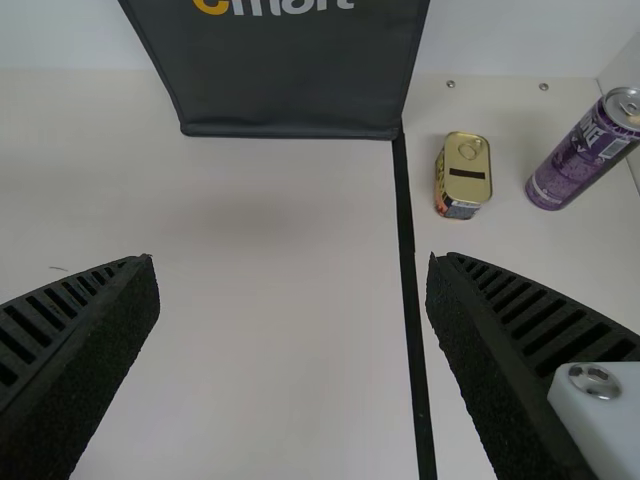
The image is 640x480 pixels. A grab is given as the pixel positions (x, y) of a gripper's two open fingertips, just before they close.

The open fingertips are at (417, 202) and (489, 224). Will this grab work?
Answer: No

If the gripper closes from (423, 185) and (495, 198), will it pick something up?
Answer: Yes

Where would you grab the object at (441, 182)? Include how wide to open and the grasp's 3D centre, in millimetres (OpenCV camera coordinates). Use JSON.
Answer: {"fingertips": [[424, 171], [494, 189]], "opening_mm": 88, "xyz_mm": [174, -74, 492]}

